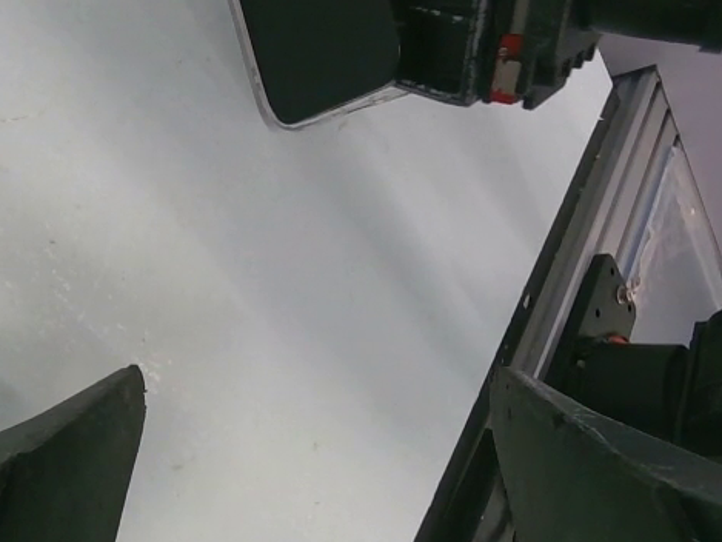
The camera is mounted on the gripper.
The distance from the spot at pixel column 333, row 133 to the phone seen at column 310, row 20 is 0.062 m.
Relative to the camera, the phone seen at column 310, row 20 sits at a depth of 0.216 m.
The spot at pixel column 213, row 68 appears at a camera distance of 0.229 m.
